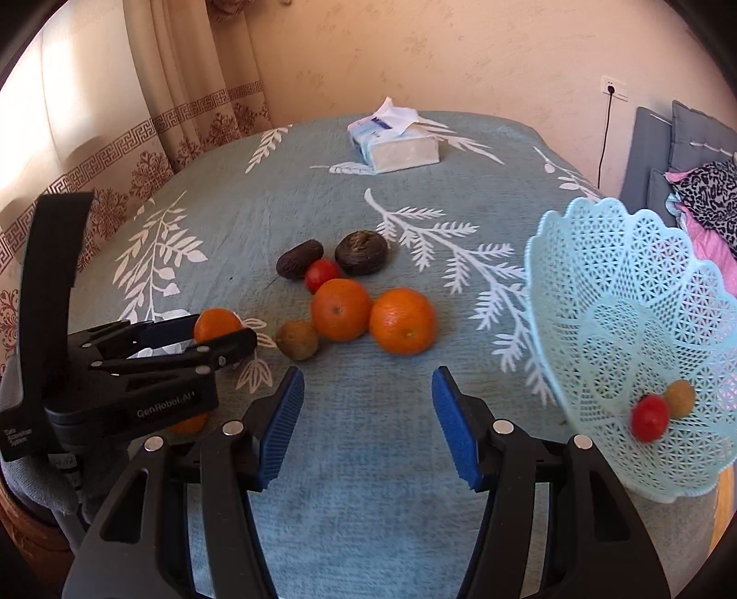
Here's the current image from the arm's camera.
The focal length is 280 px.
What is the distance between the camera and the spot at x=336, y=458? The spot at x=336, y=458 sits about 5.2 in away.
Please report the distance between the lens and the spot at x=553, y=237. I'd say 6.2 in.
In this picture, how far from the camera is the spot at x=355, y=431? I'd estimate 5.6 in.
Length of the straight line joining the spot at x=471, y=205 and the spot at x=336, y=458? Just about 10.1 in.
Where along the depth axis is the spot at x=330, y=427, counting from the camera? Roughly 5.8 in.
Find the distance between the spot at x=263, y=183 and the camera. I'd estimate 14.4 in.
